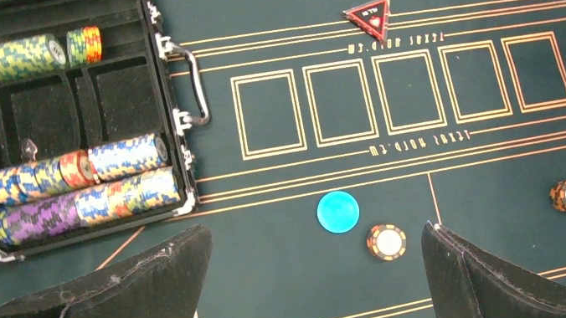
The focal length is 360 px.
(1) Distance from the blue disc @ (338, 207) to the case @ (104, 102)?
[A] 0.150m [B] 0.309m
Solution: [B]
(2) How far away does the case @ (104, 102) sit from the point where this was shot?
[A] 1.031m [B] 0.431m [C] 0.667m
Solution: [B]
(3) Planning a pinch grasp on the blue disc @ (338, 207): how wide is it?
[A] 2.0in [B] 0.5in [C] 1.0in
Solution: [A]
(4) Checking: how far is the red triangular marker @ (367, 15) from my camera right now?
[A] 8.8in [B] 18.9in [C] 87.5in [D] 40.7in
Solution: [B]
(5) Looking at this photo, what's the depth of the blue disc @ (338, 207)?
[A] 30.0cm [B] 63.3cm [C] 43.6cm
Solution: [C]
